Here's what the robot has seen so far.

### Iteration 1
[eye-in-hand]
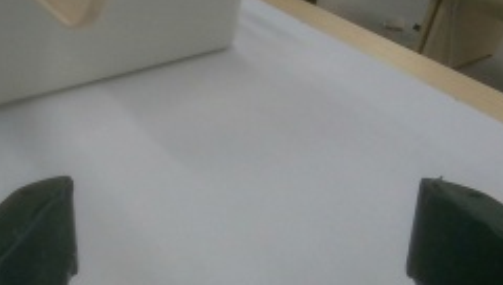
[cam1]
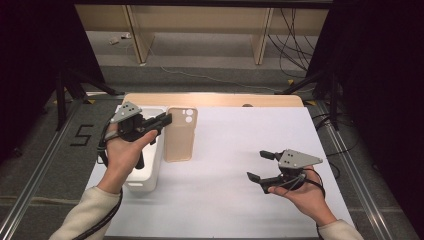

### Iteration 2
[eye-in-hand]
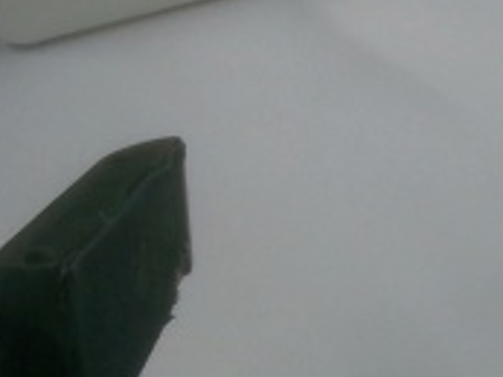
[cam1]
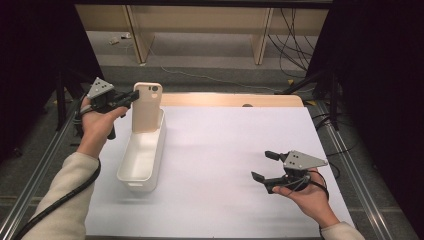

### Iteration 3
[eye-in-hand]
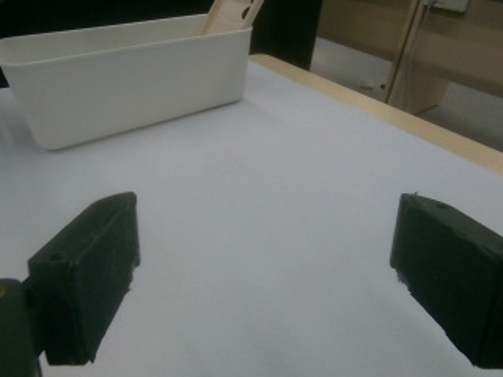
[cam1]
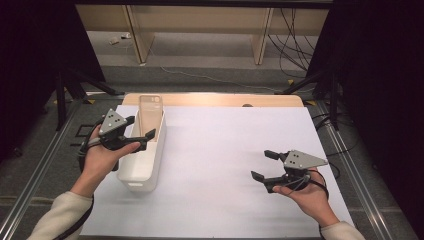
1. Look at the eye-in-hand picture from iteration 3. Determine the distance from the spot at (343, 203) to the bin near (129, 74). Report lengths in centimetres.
It's about 24.9 cm.
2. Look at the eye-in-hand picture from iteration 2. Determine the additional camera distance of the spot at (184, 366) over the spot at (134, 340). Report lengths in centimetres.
14.2 cm behind.
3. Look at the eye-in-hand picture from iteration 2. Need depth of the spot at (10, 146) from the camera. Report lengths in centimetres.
The depth is 31.5 cm.
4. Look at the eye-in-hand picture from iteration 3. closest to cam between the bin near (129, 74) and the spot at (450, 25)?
The bin near (129, 74) is closer.
